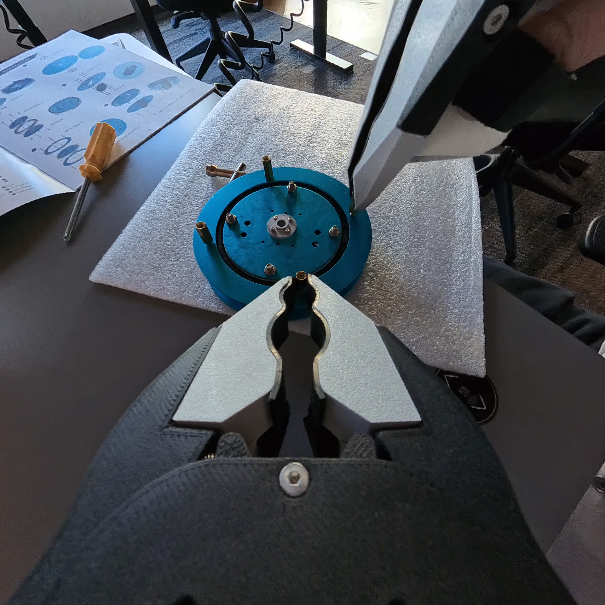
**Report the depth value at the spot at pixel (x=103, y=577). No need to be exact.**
4 cm.

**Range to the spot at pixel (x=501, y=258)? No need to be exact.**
99 cm, roughly.

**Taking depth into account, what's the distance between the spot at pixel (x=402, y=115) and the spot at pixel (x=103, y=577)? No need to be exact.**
The distance is about 15 cm.

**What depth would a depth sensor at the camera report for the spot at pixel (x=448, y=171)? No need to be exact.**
Roughly 22 cm.

